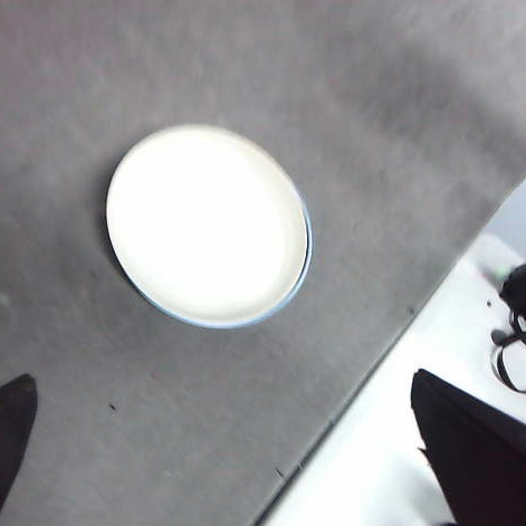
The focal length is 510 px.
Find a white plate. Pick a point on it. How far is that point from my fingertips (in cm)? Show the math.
Where the fingertips would meet: at (230, 386), depth ~ 12.3 cm
White plate: at (206, 225), depth ~ 51.5 cm
Ahead = object depth - fingertip depth = 51.5 - 12.3 = 39.2 cm
Right of the fingertips ~ -2.2 cm
Down from the fingertips ~ -7.0 cm
Total distance = sqrt(ahead**2 + right**2 + down**2) = sqrt(39.2**2 + (-2.2)**2 + (-7.0)**2) = 39.9 cm
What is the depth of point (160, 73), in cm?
58.0
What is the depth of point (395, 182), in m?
0.599
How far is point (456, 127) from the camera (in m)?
0.649
